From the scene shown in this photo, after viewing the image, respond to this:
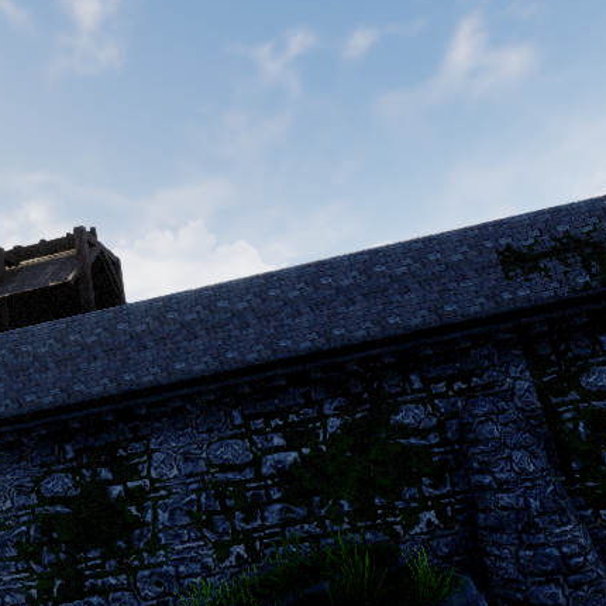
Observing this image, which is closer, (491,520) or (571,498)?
(491,520)

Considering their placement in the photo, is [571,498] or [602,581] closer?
[602,581]

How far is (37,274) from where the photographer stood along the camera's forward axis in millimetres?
14128

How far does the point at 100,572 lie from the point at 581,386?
13.7m

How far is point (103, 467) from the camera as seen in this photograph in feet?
39.4

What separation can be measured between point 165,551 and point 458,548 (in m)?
7.58

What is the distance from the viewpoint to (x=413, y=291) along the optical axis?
12743mm

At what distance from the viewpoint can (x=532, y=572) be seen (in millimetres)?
10037

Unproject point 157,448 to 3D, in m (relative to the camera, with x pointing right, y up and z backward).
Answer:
(-4.15, -4.15, -12.14)

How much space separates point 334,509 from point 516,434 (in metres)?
4.87

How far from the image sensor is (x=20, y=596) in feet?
36.4

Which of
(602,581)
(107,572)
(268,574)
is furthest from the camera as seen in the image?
(107,572)

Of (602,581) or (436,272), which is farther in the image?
(436,272)

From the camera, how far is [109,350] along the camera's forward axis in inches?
488

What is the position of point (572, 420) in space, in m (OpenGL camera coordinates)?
(6.83, -3.07, -12.28)

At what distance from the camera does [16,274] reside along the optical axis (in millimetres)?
14530

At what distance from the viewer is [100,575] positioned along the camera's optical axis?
11.3 m

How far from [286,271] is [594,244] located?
812cm

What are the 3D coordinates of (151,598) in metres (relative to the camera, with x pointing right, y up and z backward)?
(-4.03, -7.85, -11.12)

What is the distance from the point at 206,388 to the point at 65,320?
15.7 ft

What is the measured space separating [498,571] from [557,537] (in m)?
1.52

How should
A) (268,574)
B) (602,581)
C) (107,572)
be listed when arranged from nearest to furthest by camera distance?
1. (268,574)
2. (602,581)
3. (107,572)

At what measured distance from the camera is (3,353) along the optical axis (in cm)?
1243
